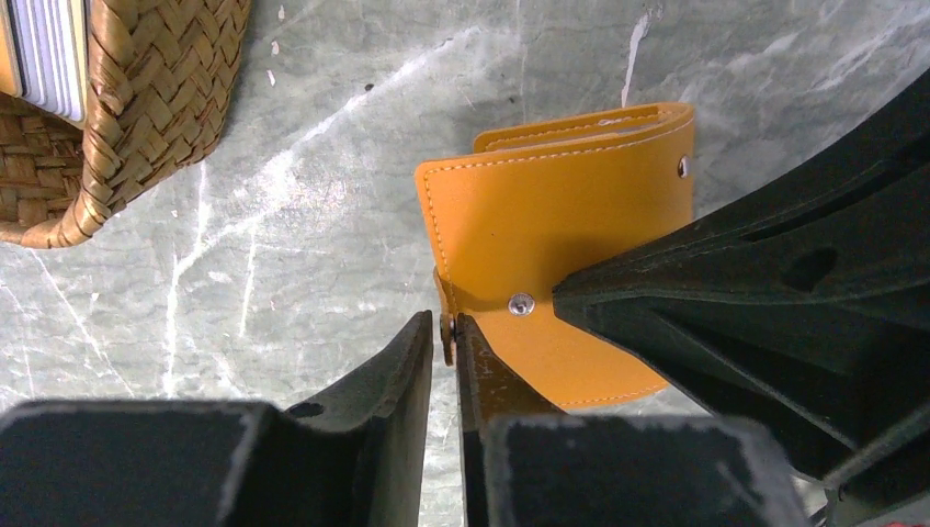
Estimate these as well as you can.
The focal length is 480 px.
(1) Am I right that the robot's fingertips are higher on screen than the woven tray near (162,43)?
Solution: no
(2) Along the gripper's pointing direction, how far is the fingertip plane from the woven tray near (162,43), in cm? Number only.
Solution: 2.1
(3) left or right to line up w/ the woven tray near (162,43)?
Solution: left
